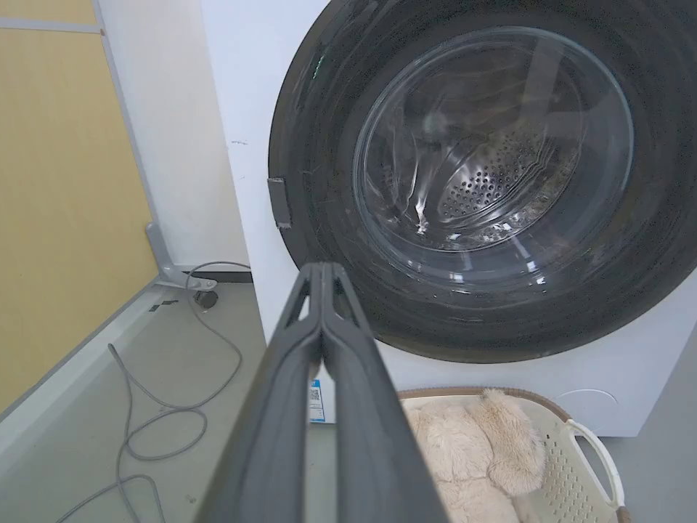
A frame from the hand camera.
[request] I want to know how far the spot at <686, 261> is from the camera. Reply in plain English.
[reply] Maybe 39.5 centimeters.
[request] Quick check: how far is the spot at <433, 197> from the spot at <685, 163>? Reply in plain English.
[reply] Best guess: 26.1 centimeters.
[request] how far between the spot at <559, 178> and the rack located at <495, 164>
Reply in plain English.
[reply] I don't see a rack.
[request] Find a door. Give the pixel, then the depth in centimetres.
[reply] <689, 189>, 36.5 centimeters
